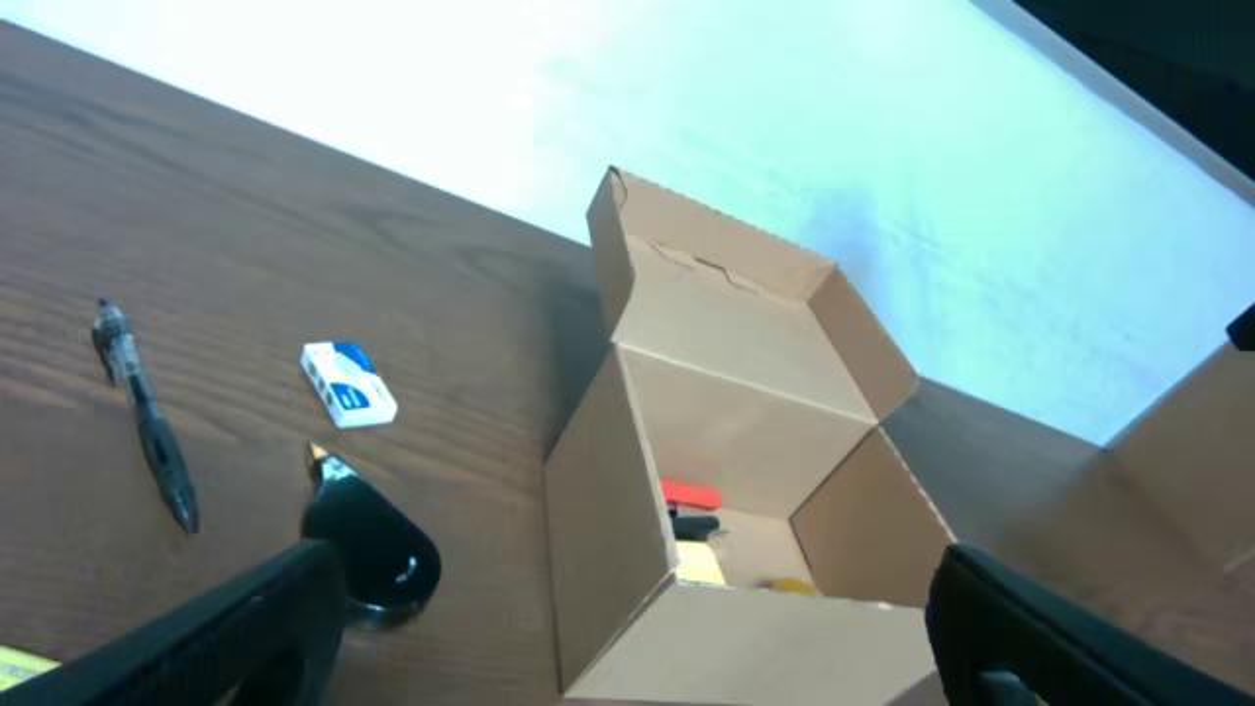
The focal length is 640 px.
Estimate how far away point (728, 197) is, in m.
0.654
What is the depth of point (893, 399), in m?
0.403
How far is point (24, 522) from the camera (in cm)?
22.9
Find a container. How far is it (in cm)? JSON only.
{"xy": [628, 491], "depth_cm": 27.5}
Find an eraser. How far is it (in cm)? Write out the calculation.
Location: (350, 385)
Edges: (322, 399), (374, 368)
Apparent span = sqrt((374 - 322)**2 + (399 - 368)**2) = 61 px
Real span ~ 3.2 cm
Depth = focal length * real span / apparent span = 640 * 3.2 / 61 = 33.6 cm
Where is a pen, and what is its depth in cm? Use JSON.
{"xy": [148, 424], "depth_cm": 27.1}
